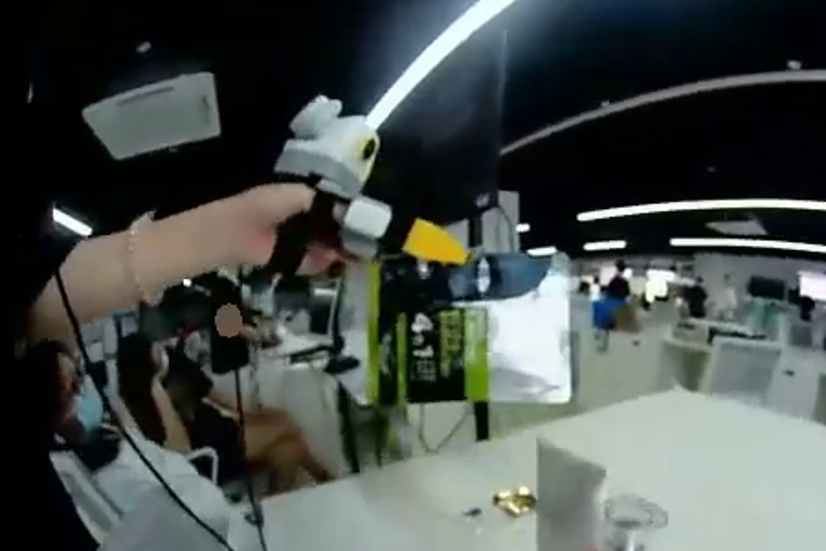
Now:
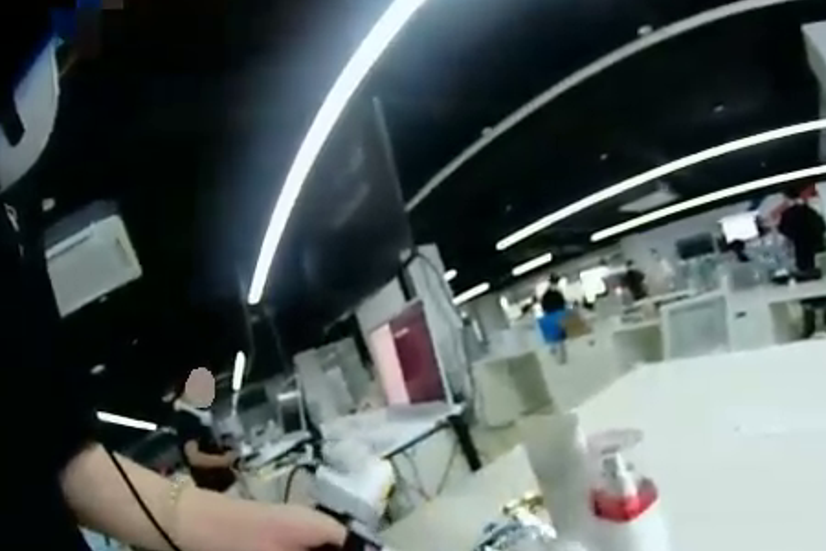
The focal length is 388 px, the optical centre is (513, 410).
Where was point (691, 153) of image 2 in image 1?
[794, 198]
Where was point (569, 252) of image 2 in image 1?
[645, 247]
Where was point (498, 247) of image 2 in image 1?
[578, 217]
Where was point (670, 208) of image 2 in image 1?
[756, 241]
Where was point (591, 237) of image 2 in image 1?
[671, 241]
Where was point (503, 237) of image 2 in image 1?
[586, 210]
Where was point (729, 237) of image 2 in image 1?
[802, 292]
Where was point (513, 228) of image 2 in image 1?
[598, 205]
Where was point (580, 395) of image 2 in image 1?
[608, 392]
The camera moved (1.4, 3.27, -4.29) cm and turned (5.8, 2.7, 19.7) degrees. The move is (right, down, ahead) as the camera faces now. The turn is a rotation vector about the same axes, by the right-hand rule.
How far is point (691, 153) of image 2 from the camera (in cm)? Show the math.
In image 1: (794, 198)
Lens distortion: too large to triangulate
Depth: about 369.3 cm
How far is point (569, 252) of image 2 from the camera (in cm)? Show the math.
In image 1: (645, 247)
Lens distortion: too large to triangulate
Depth: about 505.1 cm
